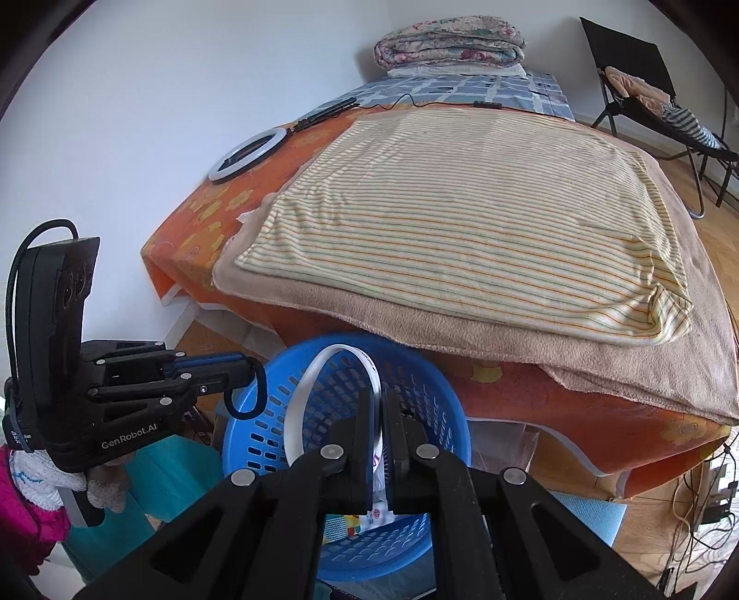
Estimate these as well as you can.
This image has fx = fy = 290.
**What depth would a depth sensor at the camera report for the point at 365,142 in mm? Digits only.**
434

**Please determine how far apart the point at 592,444 and the basket located at 444,393 are. Use mm. Digits only.**
213

**Is distance camera to the basket located at 444,393 smaller than 300 millimeters?**
yes

**What's the depth to the point at 592,444 in mm? Digits only.**
235

